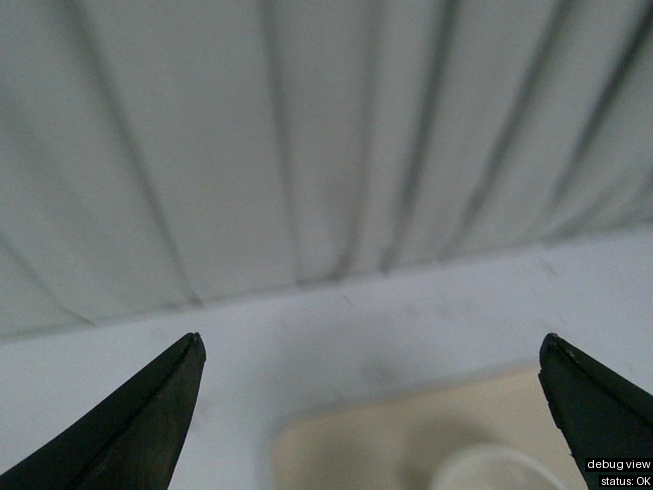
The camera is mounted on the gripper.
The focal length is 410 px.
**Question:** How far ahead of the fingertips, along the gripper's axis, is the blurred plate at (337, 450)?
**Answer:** Around 13.3 cm.

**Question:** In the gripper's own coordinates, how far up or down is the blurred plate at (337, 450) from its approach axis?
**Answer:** 24.5 cm down.

